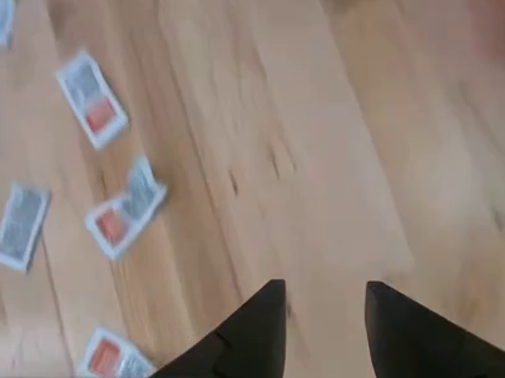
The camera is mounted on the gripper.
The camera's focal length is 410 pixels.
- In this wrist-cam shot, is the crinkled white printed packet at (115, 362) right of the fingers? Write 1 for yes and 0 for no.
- 0
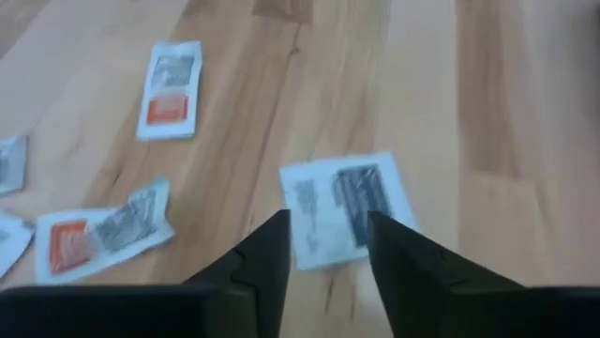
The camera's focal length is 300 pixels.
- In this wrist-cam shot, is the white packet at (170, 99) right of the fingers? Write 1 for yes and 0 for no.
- 0
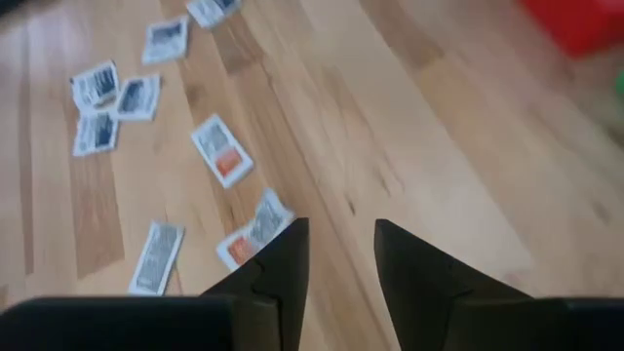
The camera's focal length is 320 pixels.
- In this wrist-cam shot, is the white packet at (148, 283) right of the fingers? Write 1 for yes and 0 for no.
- 0
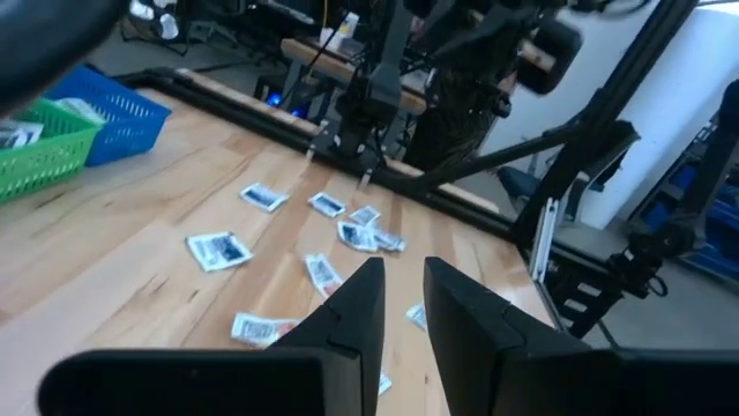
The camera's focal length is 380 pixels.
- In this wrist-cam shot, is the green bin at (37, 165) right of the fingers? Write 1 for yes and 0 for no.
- 0
